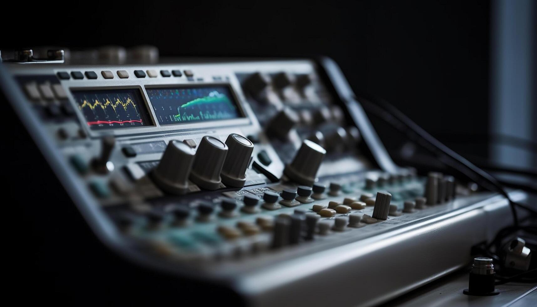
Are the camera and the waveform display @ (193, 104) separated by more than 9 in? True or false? True
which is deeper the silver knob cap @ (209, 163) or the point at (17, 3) The point at (17, 3)
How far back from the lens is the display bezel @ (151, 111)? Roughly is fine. 38 cm
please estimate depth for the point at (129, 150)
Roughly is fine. 35 cm
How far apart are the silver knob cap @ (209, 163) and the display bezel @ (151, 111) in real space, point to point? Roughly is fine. 4 cm
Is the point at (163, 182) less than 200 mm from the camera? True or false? False
